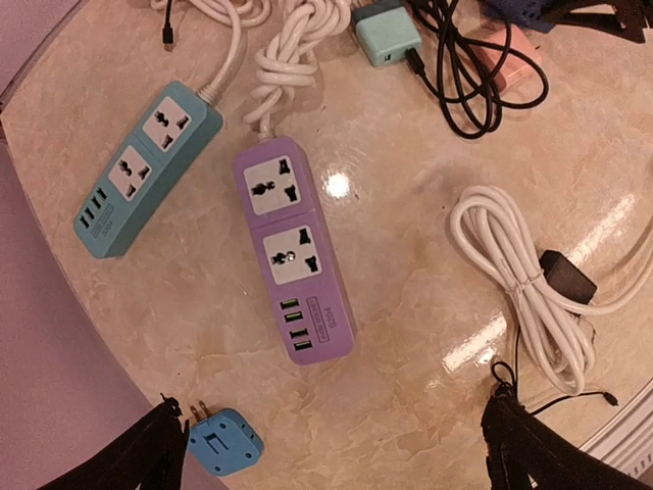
dist the surface at (308, 419) to the surface at (592, 239)? No need to be exact. 0.29 metres
distance from camera to the surface at (555, 132)? No need to be exact. 0.25 metres
Give me the depth of the surface at (308, 419). No need to be exact. 0.28 metres
